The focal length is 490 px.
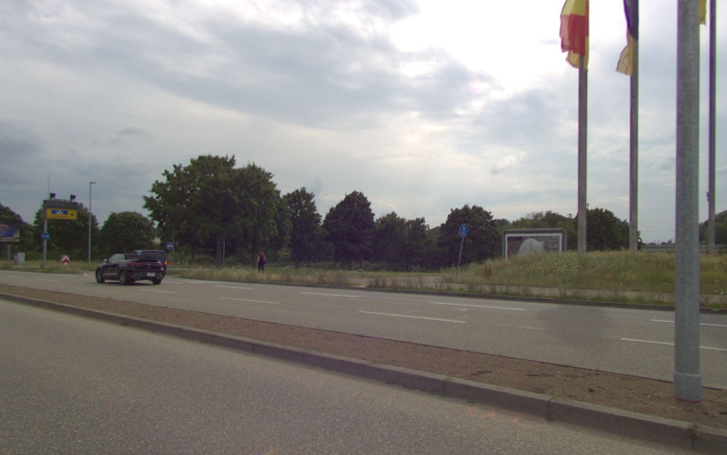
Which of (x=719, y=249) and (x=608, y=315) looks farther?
(x=719, y=249)

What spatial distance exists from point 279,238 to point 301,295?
4385cm

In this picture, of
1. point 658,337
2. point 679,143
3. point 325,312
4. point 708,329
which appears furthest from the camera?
point 325,312

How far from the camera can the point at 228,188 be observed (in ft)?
165

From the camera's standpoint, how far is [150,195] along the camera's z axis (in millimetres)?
53610

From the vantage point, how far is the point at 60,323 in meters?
10.1

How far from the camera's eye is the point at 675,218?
4045 millimetres

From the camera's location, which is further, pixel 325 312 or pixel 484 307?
pixel 484 307

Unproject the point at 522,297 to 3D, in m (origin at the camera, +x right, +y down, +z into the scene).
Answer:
(5.53, 2.39, 16.90)

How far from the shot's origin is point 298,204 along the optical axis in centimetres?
7224

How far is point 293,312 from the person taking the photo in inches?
492

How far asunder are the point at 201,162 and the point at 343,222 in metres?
28.8

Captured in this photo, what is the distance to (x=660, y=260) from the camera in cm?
2412

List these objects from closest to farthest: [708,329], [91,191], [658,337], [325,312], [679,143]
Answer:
[679,143] → [658,337] → [708,329] → [325,312] → [91,191]

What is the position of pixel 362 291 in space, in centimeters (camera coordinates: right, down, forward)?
(-5, 271, 2125)

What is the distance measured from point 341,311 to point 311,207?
60.9 m

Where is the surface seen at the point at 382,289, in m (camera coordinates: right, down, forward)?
(0.79, 2.62, 21.03)

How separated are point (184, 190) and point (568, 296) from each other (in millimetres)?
44299

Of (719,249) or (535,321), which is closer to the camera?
(535,321)

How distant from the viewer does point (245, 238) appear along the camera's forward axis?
6056 centimetres

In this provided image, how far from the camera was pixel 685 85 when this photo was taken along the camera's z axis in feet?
13.3

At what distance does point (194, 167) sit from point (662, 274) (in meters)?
46.1

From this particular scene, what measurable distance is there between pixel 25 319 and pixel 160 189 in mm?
41253
